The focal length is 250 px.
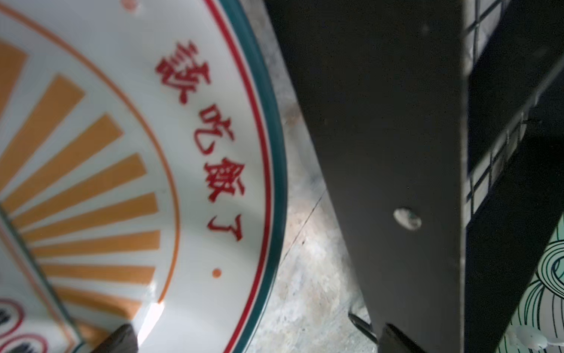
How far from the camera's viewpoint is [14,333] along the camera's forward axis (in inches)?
2.70

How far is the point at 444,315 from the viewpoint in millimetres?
115

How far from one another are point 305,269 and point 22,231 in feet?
0.443

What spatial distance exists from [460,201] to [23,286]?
13.4cm

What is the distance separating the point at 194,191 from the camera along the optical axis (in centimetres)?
9.4

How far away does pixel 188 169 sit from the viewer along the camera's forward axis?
91 millimetres

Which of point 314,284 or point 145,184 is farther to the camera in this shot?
point 314,284

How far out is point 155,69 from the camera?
0.078 metres

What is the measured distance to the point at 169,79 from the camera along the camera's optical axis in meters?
0.081

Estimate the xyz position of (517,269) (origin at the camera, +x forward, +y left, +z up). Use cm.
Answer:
(21.1, -18.0, -6.8)

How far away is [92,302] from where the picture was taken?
0.081 meters

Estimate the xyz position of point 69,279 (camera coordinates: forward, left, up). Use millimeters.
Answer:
(76, 71, -32)

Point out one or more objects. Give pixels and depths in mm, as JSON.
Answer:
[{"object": "orange sunburst plate", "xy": [97, 177], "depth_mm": 76}]

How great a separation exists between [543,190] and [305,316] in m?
0.246

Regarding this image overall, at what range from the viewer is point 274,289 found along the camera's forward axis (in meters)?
0.145

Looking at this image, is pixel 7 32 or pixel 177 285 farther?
pixel 177 285

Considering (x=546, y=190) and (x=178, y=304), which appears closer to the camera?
(x=178, y=304)

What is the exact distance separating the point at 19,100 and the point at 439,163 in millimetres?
117
